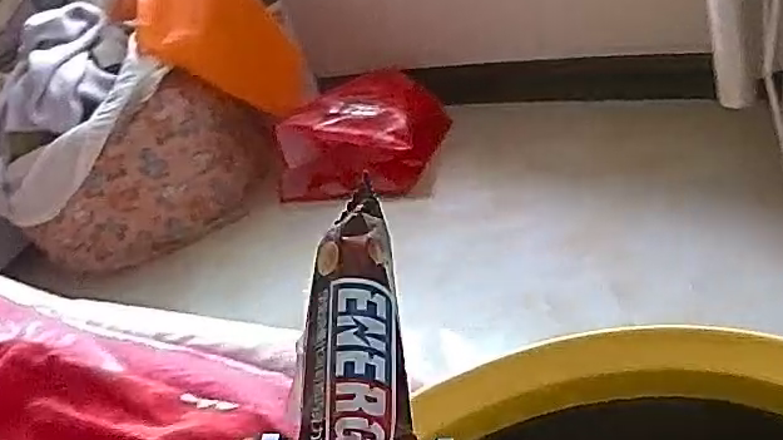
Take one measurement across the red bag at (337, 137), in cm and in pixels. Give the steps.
Physical span ≈ 36.3 cm
Edges: (277, 142), (450, 129)
Span in the image = √((450 - 277)² + (142 - 129)²) = 173 px
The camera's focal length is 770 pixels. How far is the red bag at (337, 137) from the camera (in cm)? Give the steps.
Depth = focal length · physical span / span in the image = 770 · 36.3 / 173 = 161.6 cm
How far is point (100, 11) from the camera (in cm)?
159.0
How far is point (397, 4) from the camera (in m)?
1.58
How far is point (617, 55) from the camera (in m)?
1.42
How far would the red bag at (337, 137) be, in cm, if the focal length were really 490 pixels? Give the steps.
Depth = focal length · physical span / span in the image = 490 · 36.3 / 173 = 102.8 cm
